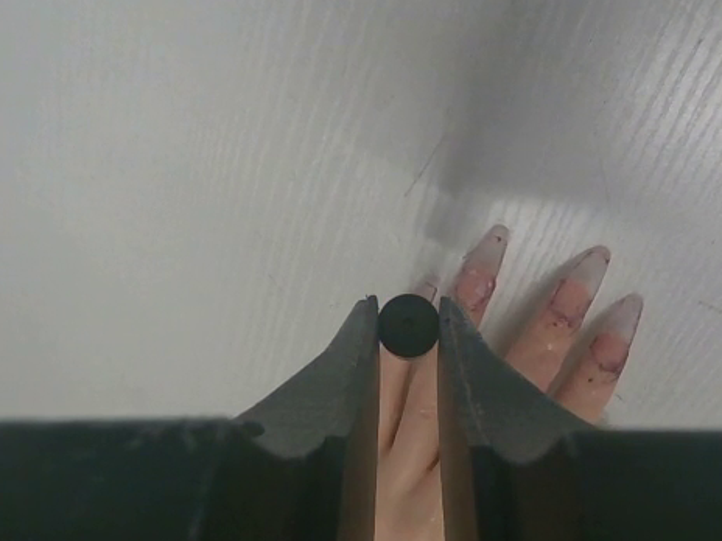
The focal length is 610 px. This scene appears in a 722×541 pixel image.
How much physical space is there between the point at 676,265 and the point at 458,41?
0.293ft

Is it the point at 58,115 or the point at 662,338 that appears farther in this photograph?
the point at 58,115

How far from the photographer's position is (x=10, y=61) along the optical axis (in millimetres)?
211

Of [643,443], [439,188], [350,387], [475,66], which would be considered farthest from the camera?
[439,188]

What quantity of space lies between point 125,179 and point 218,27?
68mm

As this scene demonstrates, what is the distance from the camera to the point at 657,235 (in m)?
0.166

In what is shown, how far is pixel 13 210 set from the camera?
0.798 feet

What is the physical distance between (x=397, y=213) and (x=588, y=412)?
84mm

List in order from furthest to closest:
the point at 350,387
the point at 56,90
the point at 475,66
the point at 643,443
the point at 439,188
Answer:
the point at 56,90
the point at 439,188
the point at 475,66
the point at 350,387
the point at 643,443

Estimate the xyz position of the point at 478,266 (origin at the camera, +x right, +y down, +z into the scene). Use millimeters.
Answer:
(36, -1, 184)

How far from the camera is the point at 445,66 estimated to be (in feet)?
0.537

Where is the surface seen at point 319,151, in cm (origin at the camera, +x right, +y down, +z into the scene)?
(-1.2, -3.7, 18.9)

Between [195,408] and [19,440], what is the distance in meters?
0.237

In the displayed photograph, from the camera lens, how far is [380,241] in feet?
0.644

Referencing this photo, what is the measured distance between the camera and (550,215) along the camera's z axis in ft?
0.569

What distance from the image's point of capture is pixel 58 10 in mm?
196

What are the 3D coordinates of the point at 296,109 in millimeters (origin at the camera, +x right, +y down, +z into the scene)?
(-19, -49, 184)

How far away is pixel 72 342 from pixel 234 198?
114 millimetres

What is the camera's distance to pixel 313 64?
0.577 ft

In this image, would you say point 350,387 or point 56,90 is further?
point 56,90

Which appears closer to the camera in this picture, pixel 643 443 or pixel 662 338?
pixel 643 443

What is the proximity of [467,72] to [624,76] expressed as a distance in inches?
1.63

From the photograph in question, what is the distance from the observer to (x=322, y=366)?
10.1 cm
